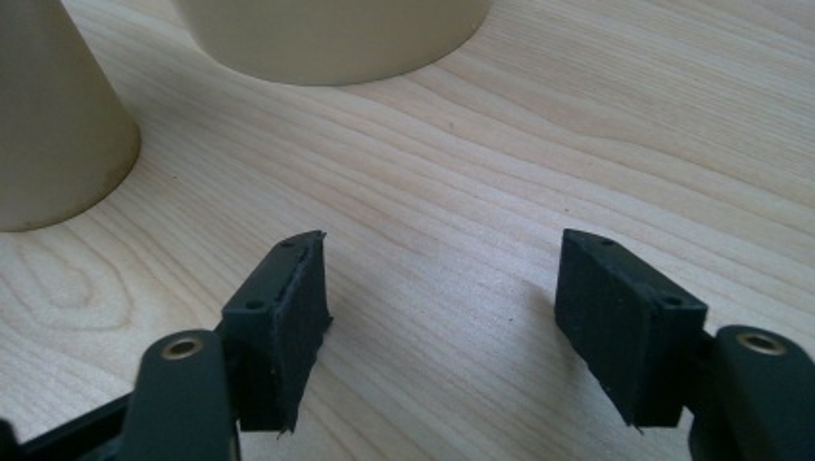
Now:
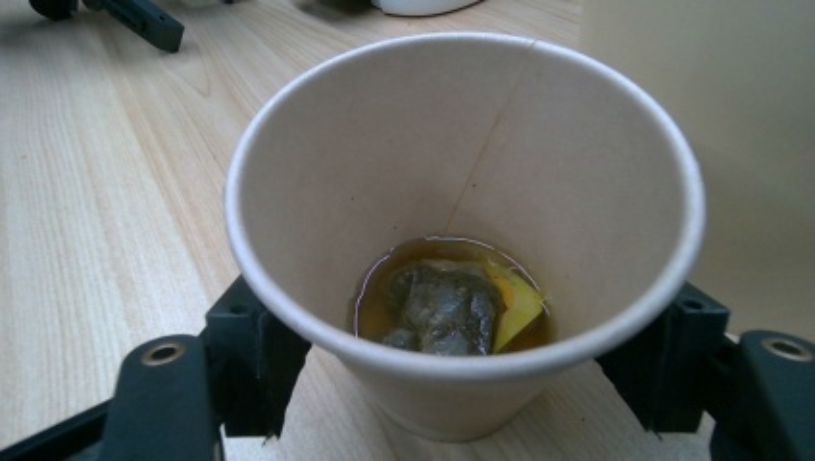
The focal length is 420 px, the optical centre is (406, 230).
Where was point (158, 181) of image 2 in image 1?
out of view
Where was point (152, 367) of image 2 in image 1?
on the gripper
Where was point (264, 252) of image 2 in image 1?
moved
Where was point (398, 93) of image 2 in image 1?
out of view
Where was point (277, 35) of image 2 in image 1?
out of view
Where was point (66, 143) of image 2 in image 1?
out of view
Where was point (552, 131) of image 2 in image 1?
out of view
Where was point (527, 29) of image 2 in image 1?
out of view
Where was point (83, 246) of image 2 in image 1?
out of view
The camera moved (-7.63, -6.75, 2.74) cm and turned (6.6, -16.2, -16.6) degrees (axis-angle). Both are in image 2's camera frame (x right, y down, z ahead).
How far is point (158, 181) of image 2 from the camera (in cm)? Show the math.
Same point in image 1: out of view, so can't triangulate
Estimated depth ≈ 19.3 cm
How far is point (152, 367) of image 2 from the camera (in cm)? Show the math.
Same point in image 1: it moves with the camera, so can't triangulate
Estimated depth ≈ 6.1 cm
